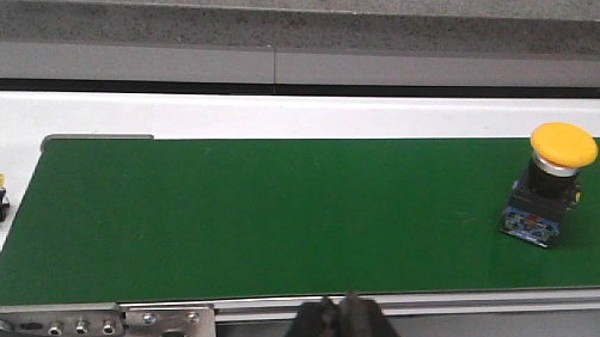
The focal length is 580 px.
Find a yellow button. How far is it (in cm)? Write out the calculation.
Pixel: (563, 144)
Edge pixels: (532, 133), (596, 155)
Span in pixels = √((596 - 532)² + (155 - 133)²) = 68 px
Real span ≈ 3.9 cm
Distance from the camera = focal length · real span / span in pixels = 580 · 3.9 / 68 = 33.3 cm
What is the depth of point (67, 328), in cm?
32.9
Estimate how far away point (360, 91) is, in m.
0.622
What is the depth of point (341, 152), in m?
0.442
